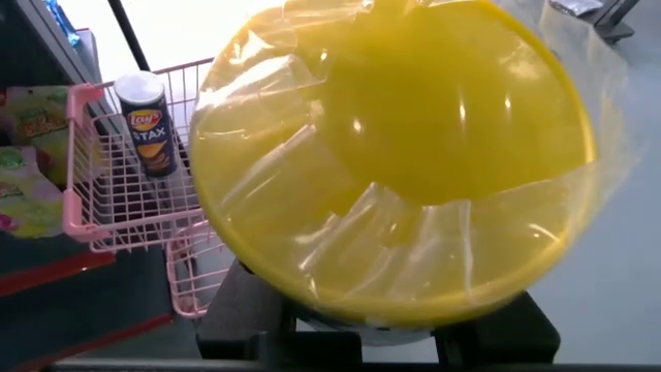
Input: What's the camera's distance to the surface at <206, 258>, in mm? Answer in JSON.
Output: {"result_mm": 1183}
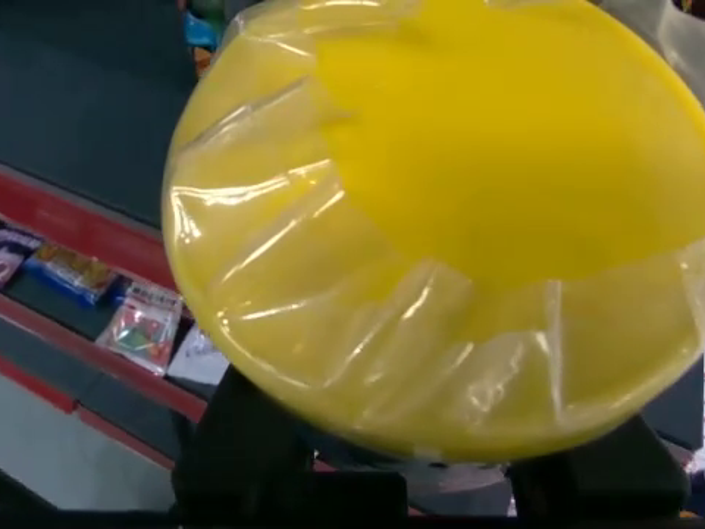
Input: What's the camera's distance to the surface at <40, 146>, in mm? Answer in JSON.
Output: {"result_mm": 392}
